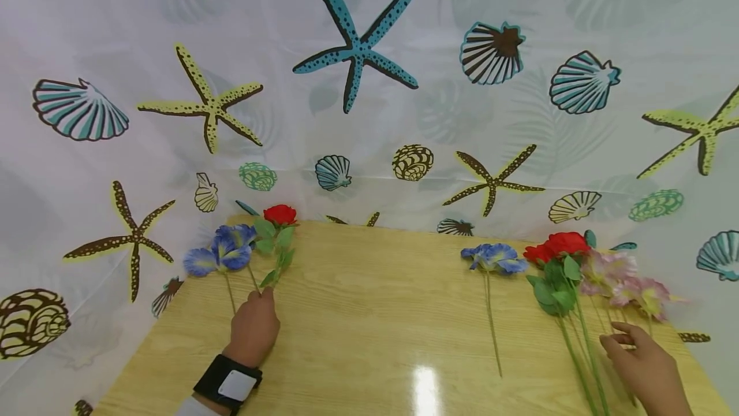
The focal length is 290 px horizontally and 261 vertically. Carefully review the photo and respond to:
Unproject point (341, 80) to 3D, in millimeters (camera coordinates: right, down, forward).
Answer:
(-44, -232, 477)

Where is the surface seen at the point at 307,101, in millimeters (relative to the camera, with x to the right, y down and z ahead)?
(-108, -210, 517)

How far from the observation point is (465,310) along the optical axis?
58.1 cm

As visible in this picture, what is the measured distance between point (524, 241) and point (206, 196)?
0.758m

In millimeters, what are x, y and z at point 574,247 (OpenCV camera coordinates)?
(423, 90, 591)

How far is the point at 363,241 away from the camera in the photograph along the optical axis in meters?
0.723

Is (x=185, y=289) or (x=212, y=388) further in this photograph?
(x=185, y=289)

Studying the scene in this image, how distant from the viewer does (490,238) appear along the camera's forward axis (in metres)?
0.725

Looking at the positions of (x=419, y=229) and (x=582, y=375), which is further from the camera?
(x=419, y=229)

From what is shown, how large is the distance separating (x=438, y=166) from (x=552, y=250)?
0.317m

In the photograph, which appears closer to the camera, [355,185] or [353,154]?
[353,154]

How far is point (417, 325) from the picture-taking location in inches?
21.83

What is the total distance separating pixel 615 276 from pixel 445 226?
35.5cm

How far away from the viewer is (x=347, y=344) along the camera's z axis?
1.723ft

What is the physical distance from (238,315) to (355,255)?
291 mm

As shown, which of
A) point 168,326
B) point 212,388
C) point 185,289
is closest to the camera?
point 212,388

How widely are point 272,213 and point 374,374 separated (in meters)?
0.415

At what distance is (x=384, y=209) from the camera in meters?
0.706

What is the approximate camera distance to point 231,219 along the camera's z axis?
0.773 m

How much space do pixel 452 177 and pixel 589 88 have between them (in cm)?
26.5

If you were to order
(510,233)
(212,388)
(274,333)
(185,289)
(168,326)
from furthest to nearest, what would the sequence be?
(510,233) → (185,289) → (168,326) → (274,333) → (212,388)

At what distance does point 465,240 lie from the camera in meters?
0.732

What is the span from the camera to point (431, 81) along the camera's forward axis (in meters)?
0.465
